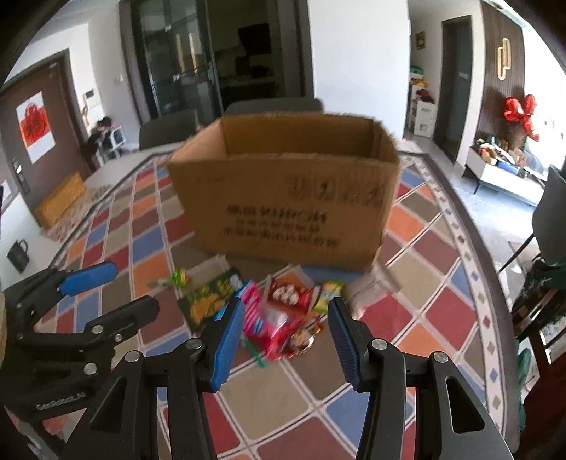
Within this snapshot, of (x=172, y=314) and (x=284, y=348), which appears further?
(x=172, y=314)

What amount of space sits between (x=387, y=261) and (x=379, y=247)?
0.064 meters

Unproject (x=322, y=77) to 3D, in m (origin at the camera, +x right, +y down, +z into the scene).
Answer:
(0.219, -1.008, 1.028)

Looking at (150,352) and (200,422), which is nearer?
(200,422)

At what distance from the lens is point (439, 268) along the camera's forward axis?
24.8 cm

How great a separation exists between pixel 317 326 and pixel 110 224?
50.1 centimetres

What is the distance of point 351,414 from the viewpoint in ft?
0.488

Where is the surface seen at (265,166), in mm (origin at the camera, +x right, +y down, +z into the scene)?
(-17, -64, 173)

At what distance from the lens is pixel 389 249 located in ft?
0.919

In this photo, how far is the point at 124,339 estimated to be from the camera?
0.294 ft

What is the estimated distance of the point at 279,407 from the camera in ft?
0.528

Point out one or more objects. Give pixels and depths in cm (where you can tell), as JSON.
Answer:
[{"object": "red packet", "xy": [288, 294], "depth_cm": 22.7}, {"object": "yellow box", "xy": [62, 203]}, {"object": "small yellow packet", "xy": [327, 292], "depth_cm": 22.9}, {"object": "pink packet", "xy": [265, 318], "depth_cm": 19.8}]

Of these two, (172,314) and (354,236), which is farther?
(172,314)

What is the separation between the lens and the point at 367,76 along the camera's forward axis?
961 millimetres

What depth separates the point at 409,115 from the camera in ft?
9.008

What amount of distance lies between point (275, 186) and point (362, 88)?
1317mm

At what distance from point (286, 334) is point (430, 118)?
3.698 m

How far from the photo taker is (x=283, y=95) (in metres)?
1.364
